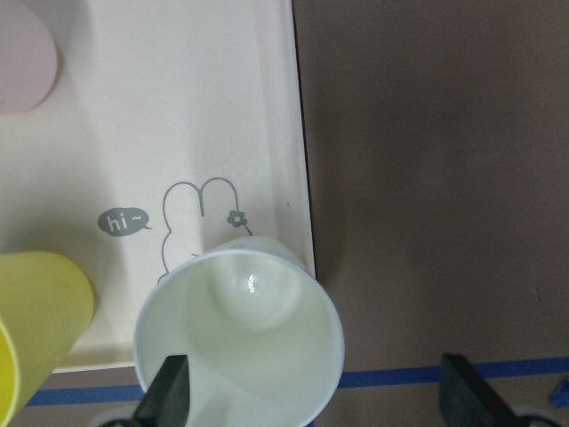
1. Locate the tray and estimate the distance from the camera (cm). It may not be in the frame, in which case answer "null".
[223, 107], 22.0 cm
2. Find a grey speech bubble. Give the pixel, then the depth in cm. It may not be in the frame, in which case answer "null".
[123, 221], 22.9 cm
